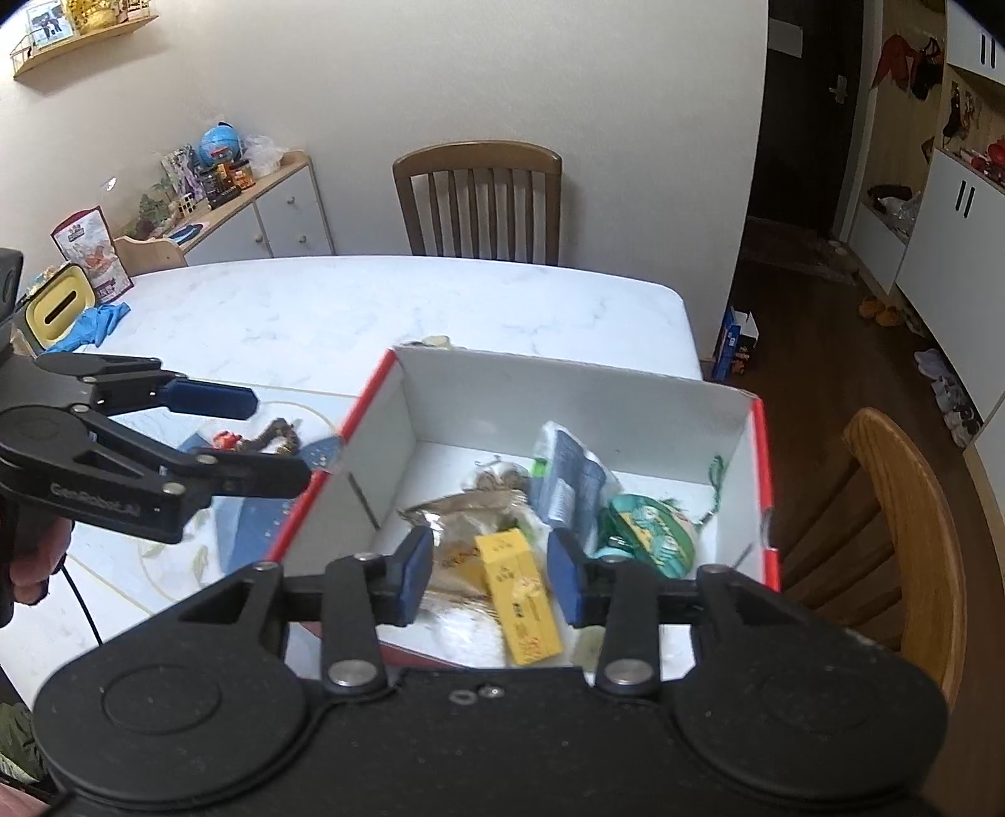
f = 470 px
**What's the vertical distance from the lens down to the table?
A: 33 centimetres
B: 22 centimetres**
A

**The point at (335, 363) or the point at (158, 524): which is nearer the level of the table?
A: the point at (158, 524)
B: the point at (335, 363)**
B

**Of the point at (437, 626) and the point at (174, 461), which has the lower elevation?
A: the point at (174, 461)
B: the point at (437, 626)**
B

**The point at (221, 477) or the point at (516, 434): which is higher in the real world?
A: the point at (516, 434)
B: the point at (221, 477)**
B

